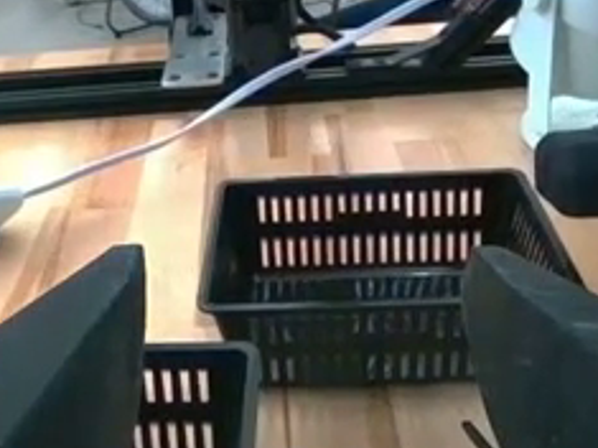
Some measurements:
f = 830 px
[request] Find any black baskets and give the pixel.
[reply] [375, 271]
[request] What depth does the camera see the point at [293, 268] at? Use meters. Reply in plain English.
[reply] Around 0.450 meters.
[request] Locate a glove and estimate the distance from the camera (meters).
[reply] There isn't a glove in this view.
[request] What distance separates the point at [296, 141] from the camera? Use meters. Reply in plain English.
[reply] The camera is 0.582 meters from the point at [296, 141].
